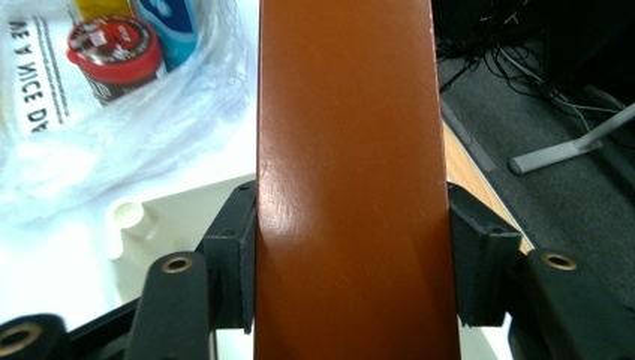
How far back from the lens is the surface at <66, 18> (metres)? The surface at <66, 18> sits about 0.353 m away.
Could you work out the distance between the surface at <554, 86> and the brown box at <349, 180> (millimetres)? Just about 1739 mm.
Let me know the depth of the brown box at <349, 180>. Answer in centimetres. 8.3 cm.
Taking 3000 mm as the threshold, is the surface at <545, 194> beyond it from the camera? No
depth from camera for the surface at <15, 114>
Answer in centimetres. That's 29.1 cm.
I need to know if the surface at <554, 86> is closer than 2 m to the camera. Yes
